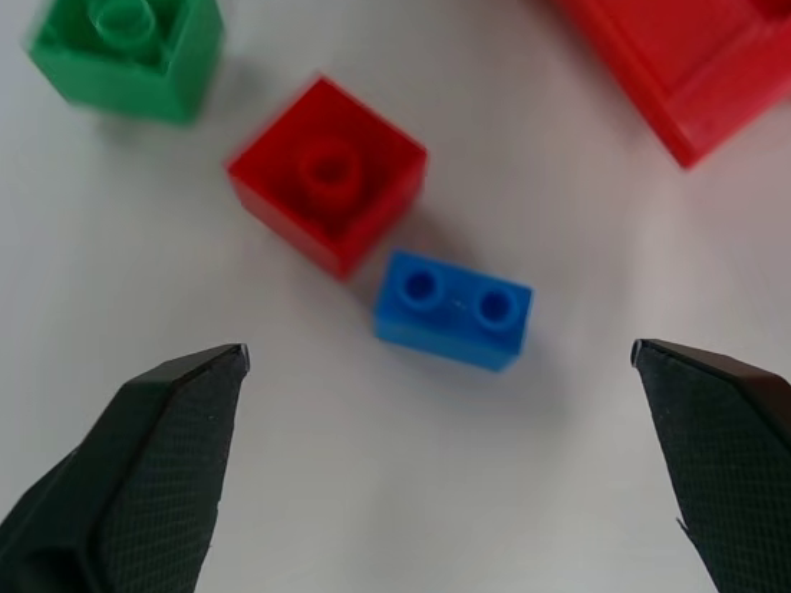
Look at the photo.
* **the small blue two-stud brick at (452, 310) len:** 3.3 centimeters
* **depth reading for the red bin at (712, 56):** 12.4 centimeters
* **spatial distance the small blue two-stud brick at (452, 310) to the red brick at (328, 175):** 4.3 centimeters
